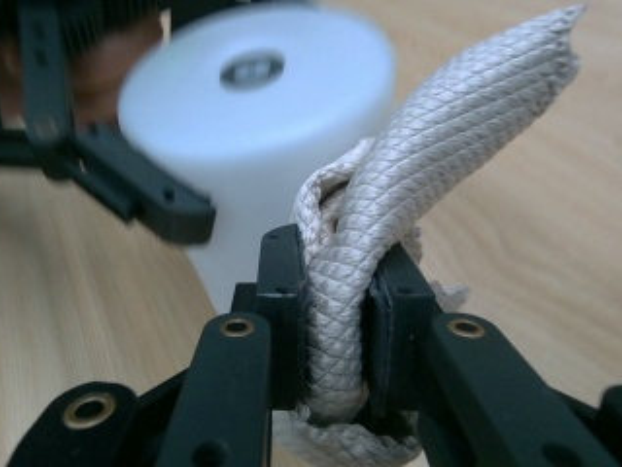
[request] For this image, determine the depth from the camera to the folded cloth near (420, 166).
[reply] Its depth is about 0.080m.
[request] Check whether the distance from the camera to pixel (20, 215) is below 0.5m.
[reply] Yes.
